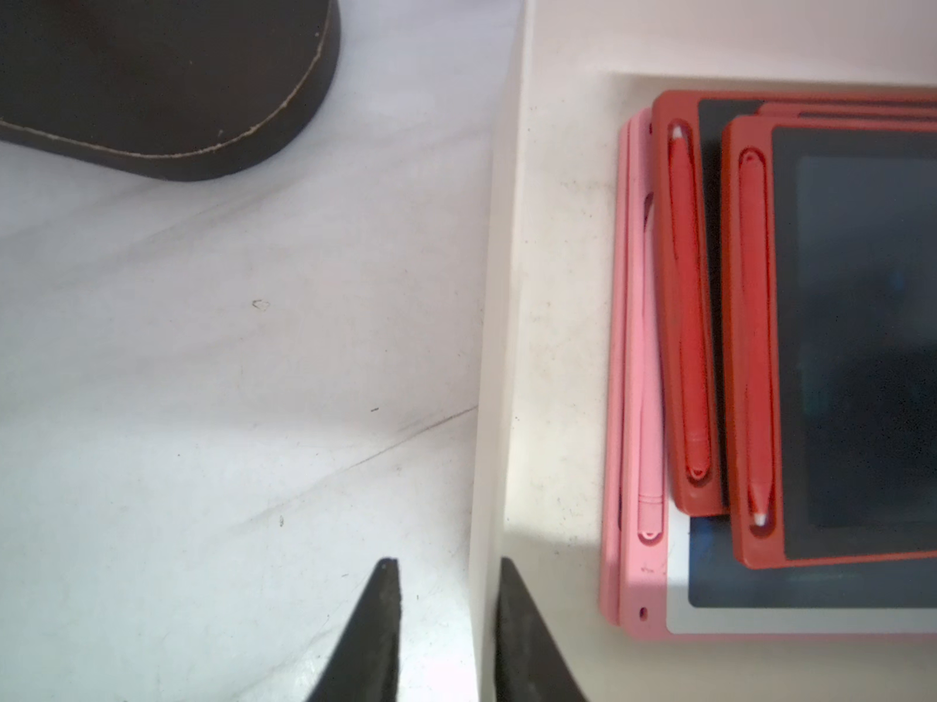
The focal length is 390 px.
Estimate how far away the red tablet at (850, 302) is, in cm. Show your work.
Real size ≈ 14.7 cm
Edge pixels: (850, 119), (850, 562)
Apparent size = 562 - 119 = 443 px
Depth = focal length * real size / apparent size = 390 * 14.7 / 443 = 12.9 cm
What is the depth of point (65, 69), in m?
0.13
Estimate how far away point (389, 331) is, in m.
0.15
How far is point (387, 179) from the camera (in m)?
0.16
